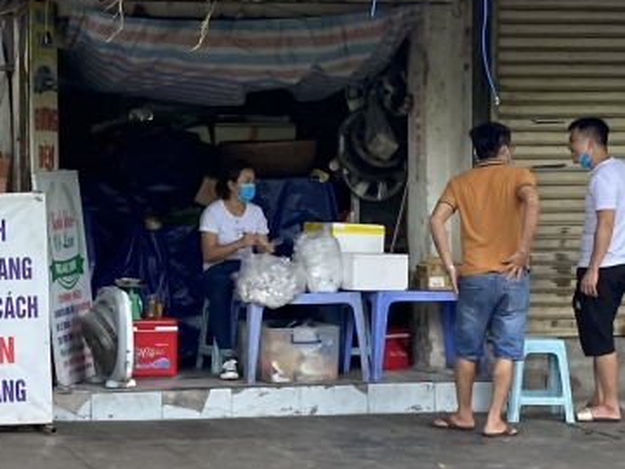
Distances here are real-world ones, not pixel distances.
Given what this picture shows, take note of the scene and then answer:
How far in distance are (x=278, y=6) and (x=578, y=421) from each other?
3.37 m

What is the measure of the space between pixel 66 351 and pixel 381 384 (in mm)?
2022

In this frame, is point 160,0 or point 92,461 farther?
point 160,0

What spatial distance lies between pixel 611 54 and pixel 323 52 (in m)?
1.98

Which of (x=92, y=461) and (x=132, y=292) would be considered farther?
(x=132, y=292)

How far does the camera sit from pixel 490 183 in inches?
391

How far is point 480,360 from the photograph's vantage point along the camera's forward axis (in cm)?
1039

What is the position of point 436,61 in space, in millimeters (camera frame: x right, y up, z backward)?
(844, 1174, -11447)

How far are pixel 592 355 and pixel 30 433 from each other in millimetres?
3507

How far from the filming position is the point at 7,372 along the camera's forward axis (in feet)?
32.3

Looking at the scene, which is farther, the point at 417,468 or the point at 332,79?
the point at 332,79

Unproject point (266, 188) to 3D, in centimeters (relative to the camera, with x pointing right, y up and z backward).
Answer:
(-33, 34, -1230)

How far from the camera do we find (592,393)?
11.5m

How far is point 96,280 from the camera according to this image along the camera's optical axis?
39.7ft

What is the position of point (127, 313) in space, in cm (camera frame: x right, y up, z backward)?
(-115, -49, -1055)

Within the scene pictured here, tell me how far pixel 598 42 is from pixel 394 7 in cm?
142

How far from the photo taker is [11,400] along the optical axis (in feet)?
32.2

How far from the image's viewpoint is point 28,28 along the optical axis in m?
10.7

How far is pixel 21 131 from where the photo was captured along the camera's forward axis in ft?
35.4

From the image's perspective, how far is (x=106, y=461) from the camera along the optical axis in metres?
9.21

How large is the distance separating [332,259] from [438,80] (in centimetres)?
152
